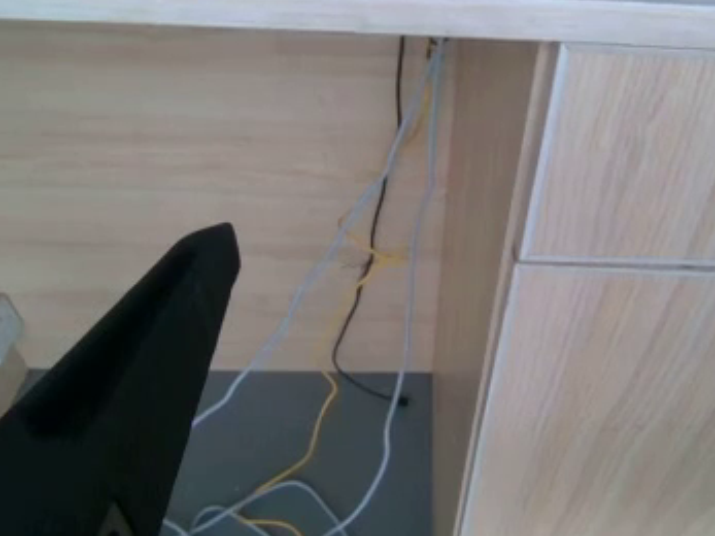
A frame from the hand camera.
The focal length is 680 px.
How far into the scene is the spot at pixel 326,495, counting from the camera?
Answer: roughly 110.0 centimetres
Can you tell how far the spot at pixel 705,77 is from the camera?
Answer: roughly 28.3 centimetres
Which lies at the greater depth: the spot at pixel 237,174 or the spot at pixel 235,438?
Answer: the spot at pixel 235,438
Estimate the distance between the camera and the spot at pixel 250,213.
Answer: roughly 97.9 centimetres
please estimate depth for the spot at pixel 639,372
Answer: roughly 45.6 centimetres
What's the range from the camera to the spot at pixel 114,83?
Answer: roughly 84.6 centimetres
How far are the spot at pixel 235,438 and the spot at pixel 237,174 from each other?
Answer: roughly 47.4 centimetres
Estimate how far the spot at pixel 705,77 lies from the spot at pixel 114,83 in the physical scene.
Answer: roughly 72.4 centimetres
